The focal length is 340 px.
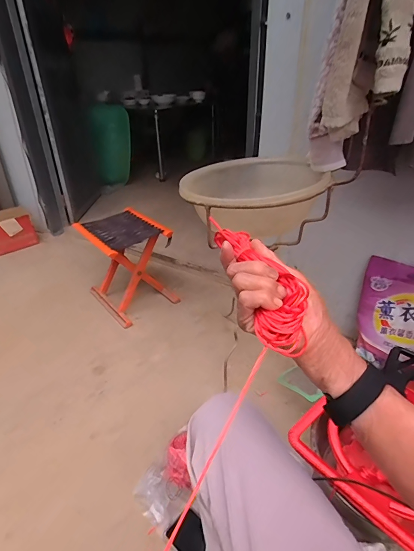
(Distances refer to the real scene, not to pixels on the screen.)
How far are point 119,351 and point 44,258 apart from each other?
2.997 feet

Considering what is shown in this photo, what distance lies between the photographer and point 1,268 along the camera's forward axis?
1742 millimetres

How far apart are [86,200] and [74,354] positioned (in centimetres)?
134.6

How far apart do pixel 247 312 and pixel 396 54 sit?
0.457m

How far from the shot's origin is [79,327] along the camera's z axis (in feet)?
4.266

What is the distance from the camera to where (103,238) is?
3.966 feet

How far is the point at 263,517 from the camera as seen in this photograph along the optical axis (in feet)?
1.224

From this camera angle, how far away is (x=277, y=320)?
1.036ft

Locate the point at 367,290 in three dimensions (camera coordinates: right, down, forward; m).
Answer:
(0.486, 0.045, 1.020)

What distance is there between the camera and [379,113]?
24.69 inches

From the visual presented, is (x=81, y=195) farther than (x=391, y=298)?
Yes

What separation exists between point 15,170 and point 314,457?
200.3 centimetres

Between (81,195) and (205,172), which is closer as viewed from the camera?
(205,172)

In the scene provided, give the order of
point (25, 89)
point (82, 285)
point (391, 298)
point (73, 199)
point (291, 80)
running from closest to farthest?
point (391, 298), point (291, 80), point (82, 285), point (25, 89), point (73, 199)

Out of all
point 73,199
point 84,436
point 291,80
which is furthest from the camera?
point 73,199

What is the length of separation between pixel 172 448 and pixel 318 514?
18.48 inches

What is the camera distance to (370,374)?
33.4 cm

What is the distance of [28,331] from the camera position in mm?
1307

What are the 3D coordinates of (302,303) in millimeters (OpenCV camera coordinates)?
(92, 28, 326)

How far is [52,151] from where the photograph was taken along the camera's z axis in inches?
72.35

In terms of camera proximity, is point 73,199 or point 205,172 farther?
point 73,199

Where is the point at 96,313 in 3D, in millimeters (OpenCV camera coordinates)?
(-439, 152, 1343)

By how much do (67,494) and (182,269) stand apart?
97.9 centimetres
